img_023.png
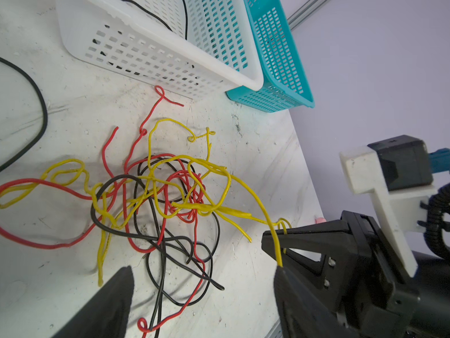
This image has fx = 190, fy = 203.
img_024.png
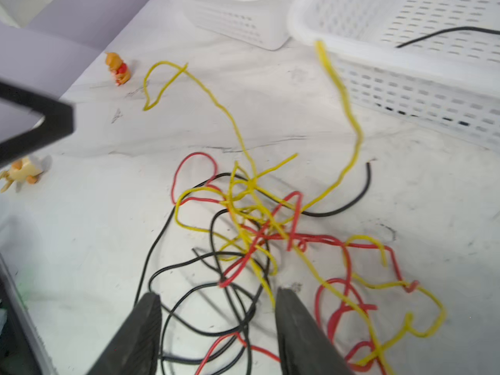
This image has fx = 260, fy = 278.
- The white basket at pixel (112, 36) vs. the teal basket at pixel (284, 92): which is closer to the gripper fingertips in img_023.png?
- the white basket
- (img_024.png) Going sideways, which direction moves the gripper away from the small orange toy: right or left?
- right
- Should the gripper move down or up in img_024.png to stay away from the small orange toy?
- down
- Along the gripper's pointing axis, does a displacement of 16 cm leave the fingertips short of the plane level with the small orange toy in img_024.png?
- yep
